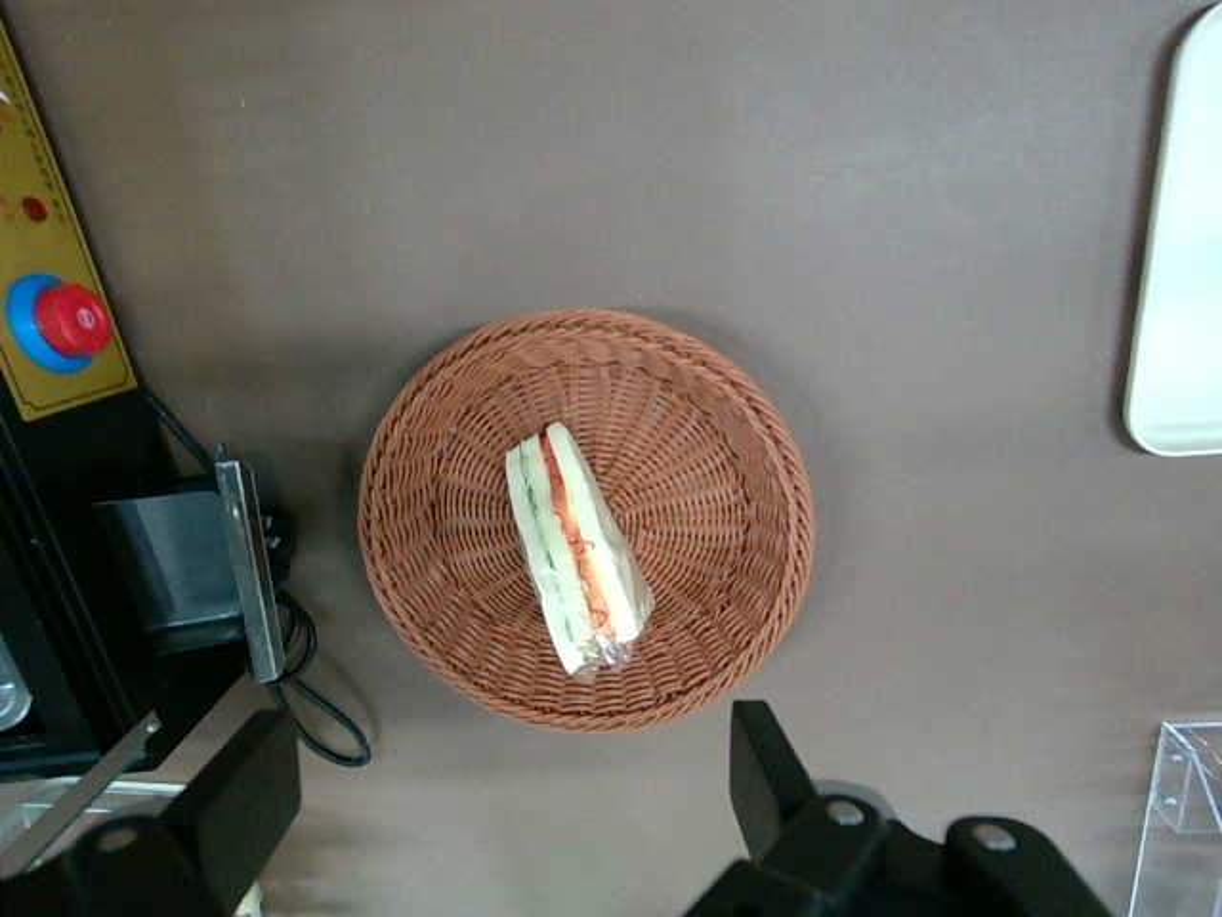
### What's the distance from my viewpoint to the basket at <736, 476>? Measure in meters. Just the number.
0.502

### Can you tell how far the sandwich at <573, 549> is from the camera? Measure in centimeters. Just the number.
43.9

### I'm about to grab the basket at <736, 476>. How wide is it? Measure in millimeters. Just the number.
291

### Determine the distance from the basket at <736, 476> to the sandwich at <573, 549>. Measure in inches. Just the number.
5.1

